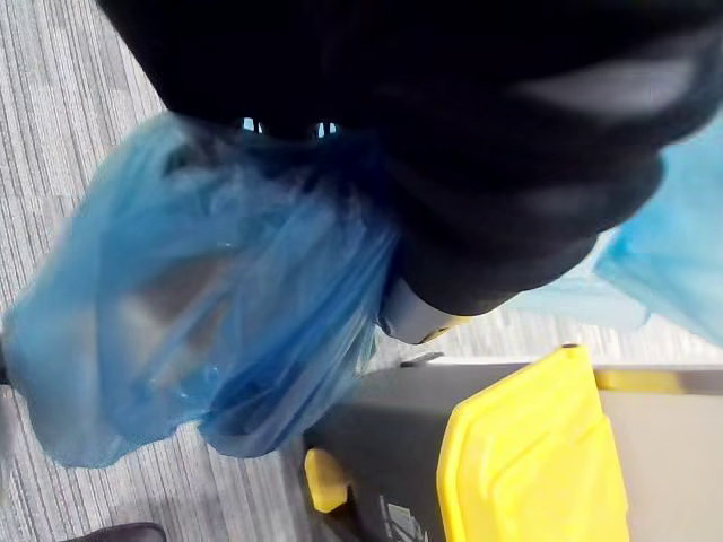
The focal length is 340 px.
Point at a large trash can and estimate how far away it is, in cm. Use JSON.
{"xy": [472, 452], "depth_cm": 33.3}
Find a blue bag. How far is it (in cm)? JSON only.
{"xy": [207, 293], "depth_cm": 8.0}
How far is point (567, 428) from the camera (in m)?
0.418
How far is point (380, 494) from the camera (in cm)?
50.5
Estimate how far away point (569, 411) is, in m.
0.426
